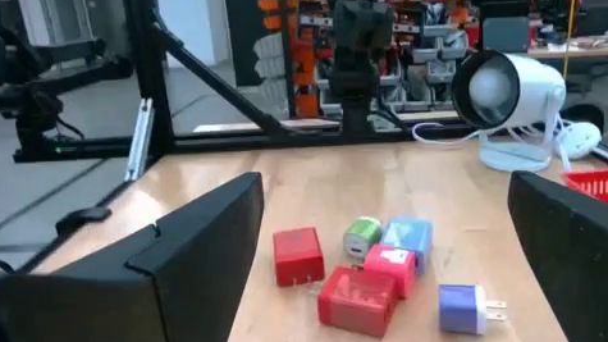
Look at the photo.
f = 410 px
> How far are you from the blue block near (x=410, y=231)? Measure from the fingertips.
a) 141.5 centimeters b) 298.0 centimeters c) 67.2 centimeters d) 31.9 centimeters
d
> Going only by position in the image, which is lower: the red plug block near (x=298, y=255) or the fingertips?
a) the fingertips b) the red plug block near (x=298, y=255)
b
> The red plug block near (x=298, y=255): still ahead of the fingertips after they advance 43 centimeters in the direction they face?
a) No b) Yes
a
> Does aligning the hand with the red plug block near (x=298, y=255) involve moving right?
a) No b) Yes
a
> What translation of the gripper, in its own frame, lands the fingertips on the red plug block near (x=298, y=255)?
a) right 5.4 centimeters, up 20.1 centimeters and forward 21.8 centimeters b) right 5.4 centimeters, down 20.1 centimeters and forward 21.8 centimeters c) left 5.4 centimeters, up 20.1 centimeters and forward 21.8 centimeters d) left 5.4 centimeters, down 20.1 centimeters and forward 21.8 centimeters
d
